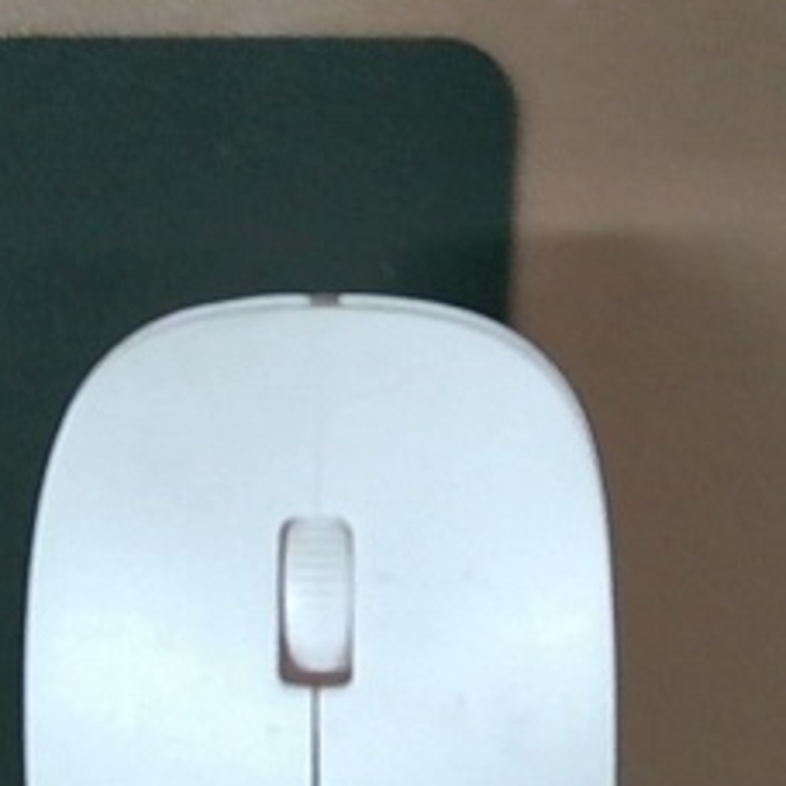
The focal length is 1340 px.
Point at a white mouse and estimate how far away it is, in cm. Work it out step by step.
Location: (318, 632)
Edge pixels: (29, 780), (611, 780)
Size in the image = 611 - 29 = 582 px
True size ≈ 5.8 cm
Depth = focal length * true size / size in the image = 1340 * 5.8 / 582 = 13.4 cm
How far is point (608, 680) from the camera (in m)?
0.132
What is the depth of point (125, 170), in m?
0.196
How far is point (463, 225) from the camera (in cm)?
19.3
